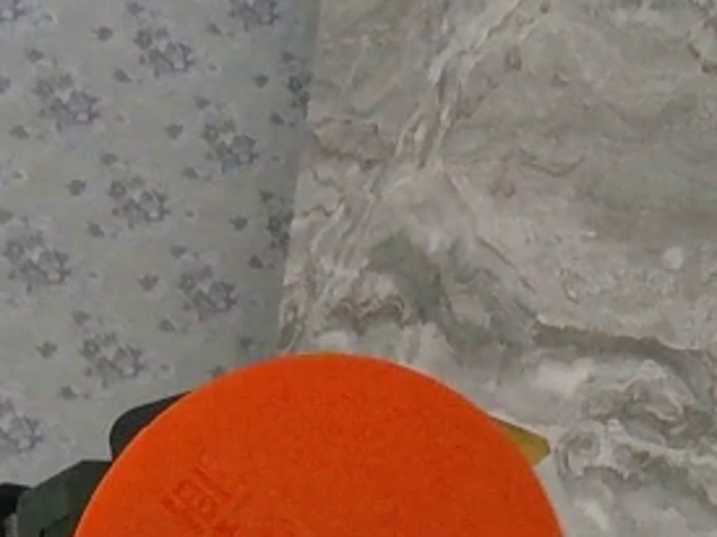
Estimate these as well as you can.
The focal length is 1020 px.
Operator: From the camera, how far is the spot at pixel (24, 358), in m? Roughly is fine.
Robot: Around 0.70 m
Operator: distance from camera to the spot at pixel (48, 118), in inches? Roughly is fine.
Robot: Around 28 in
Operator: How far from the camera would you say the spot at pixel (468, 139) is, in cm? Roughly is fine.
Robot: Around 57 cm
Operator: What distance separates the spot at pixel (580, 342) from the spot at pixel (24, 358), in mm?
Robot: Around 407 mm
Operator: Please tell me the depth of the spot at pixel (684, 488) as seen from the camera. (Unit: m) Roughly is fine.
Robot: Around 0.41 m
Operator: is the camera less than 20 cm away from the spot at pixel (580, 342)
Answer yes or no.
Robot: No
